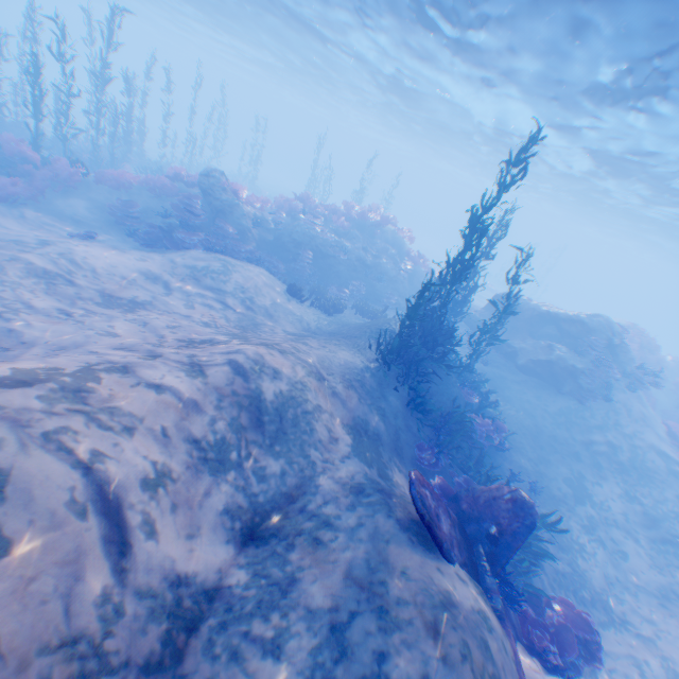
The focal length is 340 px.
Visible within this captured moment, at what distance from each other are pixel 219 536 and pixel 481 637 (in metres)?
3.66

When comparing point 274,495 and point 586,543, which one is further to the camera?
point 586,543

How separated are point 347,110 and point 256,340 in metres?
51.8

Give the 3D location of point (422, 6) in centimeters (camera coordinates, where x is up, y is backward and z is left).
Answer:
(1350, -1378, -338)

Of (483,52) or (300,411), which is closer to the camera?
(300,411)

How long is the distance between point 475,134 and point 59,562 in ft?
119

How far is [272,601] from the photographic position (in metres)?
4.19

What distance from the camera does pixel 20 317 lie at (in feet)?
22.9

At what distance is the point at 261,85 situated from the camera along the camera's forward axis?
6488 cm

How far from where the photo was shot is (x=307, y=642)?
382cm

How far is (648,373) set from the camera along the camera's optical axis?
1711cm

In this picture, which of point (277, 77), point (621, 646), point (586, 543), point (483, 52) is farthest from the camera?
point (277, 77)

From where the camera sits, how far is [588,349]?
16.9 m

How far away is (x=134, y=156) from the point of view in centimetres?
2648

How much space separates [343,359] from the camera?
30.2 feet

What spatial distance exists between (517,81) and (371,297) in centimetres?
1269

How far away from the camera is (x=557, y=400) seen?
52.7 feet

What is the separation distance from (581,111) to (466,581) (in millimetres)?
21227

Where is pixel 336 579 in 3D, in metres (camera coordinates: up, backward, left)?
(-3.11, -4.39, 0.03)

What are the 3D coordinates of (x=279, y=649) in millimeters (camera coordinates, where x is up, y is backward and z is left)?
(-3446, -3770, 666)

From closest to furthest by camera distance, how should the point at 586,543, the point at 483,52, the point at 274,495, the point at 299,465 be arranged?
the point at 274,495 → the point at 299,465 → the point at 586,543 → the point at 483,52

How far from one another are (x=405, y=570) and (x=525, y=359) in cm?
1532
